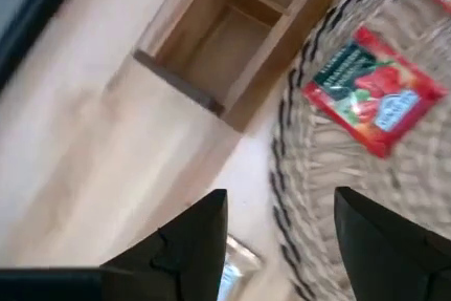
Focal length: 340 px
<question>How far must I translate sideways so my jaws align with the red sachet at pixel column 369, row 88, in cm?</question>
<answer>Right by 7 cm</answer>
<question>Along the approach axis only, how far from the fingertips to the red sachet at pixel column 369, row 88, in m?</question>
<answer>Approximately 0.14 m</answer>
